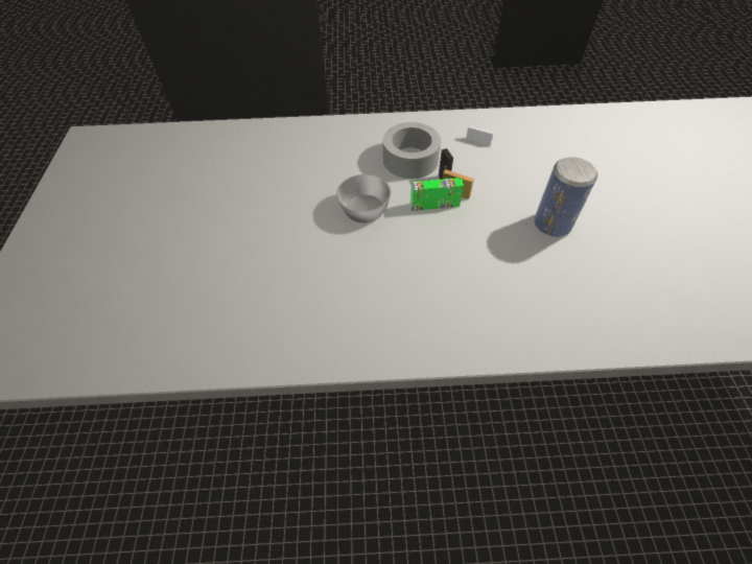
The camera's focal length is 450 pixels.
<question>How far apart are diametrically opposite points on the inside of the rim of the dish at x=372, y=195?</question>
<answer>90 mm</answer>
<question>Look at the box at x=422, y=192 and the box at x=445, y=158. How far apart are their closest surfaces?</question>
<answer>38 mm</answer>
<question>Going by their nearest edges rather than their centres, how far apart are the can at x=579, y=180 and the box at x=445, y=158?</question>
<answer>166 mm</answer>
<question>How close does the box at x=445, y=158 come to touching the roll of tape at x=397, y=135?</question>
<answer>15 mm</answer>
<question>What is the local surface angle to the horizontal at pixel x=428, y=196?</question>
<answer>90 deg</answer>
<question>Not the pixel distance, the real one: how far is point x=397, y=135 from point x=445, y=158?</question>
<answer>127 mm</answer>
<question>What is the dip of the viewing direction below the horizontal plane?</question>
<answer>54 deg</answer>
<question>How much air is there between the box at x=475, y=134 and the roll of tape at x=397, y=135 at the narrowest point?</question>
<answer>75 mm</answer>
